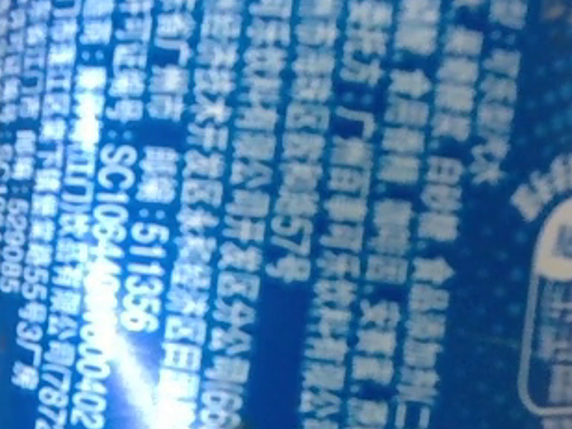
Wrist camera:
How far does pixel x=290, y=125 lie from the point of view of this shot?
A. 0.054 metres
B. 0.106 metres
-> A.
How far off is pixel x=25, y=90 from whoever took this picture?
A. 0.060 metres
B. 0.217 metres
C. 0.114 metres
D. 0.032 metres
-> A.
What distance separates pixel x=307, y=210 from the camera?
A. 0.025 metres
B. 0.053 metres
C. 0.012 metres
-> B.
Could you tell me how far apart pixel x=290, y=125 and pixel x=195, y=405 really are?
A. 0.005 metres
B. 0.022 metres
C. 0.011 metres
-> B.
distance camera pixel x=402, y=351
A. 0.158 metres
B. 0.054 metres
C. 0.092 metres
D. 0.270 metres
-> B.
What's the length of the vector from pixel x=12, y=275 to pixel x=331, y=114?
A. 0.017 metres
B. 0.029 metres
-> B.
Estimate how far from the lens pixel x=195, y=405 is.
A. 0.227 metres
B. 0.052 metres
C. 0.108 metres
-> B.
